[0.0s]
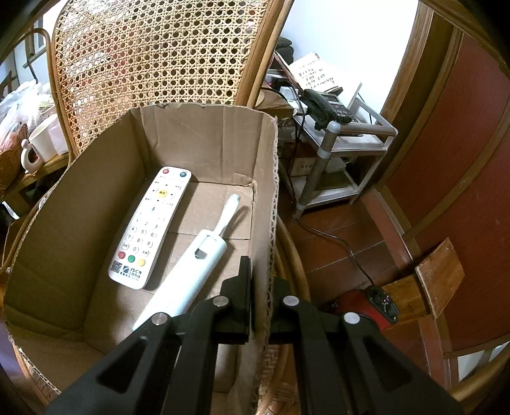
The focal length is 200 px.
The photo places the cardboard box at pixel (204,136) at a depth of 198 mm.
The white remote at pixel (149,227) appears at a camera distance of 177 mm.
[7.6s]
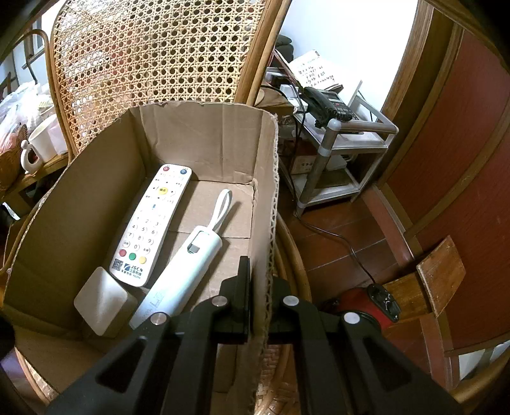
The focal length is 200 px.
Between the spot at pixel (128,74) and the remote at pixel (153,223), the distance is 221 mm.
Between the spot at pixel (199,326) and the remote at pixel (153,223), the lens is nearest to the spot at pixel (199,326).
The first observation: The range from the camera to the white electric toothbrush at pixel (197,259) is 161 mm.
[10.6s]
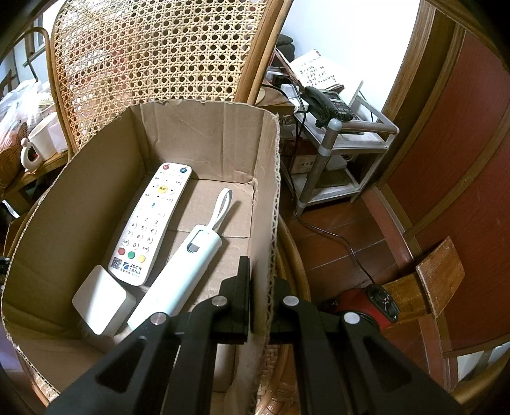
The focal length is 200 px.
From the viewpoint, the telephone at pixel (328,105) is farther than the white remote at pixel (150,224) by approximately 302 mm.
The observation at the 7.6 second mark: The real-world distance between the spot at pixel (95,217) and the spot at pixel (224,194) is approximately 135 mm.
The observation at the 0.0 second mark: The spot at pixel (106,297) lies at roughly 142 mm from the camera.
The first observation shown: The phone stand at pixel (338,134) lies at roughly 450 mm from the camera.
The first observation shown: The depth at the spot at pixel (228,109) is 171 mm.
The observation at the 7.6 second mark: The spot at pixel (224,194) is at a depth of 195 mm.
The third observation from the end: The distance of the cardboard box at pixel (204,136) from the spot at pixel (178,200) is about 74 mm.
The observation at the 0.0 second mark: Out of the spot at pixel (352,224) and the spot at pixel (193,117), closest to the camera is the spot at pixel (193,117).
